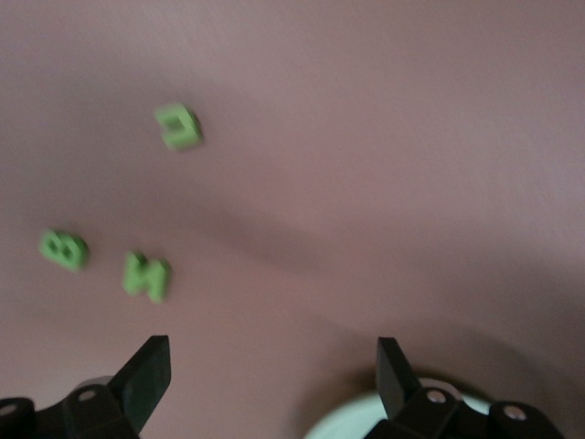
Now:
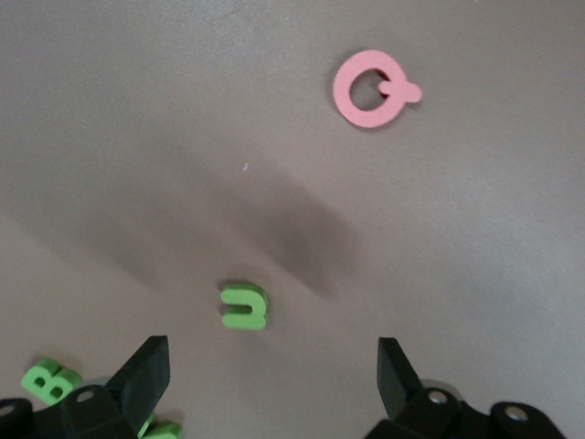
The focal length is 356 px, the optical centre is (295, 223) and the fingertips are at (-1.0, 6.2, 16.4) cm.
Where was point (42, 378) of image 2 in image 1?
[54, 243]
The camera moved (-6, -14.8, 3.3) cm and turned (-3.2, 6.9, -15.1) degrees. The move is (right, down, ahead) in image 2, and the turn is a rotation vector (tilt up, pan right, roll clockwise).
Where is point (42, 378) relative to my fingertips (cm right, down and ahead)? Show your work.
In image 1: (54, 243)
Lens distortion: small
Corrected for the turn = (54, 243) rotated by (3.2, -6.9, 15.1) degrees = (-9, 148)
Disparity in y = 148 - 378 = -230 px
Pixels from centre = 148 - 223 = -75 px
Depth = (focal length * move down - pixels from centre * move ahead) / disparity = (356 * (-14.8) - (-75) * 3.3) / (-230) = (-5268.8 - (-247.5)) / (-230) = -5021.3 / (-230) = 21.8 cm
Right of the camera ~ -15.7 cm
Down from the camera ~ 9.6 cm
Offset = (right, down, depth) - fingertips = (-15.7, 9.6, 21.8) - (-1.0, 6.2, 16.4) = (-14.7, 3.4, 5.4) cm
Would the fingertips close on that exact spot? no
